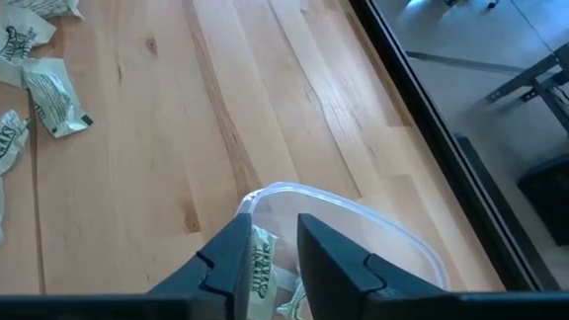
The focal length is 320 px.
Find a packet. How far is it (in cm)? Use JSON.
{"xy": [62, 117], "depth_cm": 19.1}
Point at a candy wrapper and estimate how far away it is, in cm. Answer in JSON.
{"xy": [8, 133], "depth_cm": 16.9}
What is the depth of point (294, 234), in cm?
22.7
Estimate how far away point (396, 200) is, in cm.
28.7
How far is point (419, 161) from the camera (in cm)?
32.8
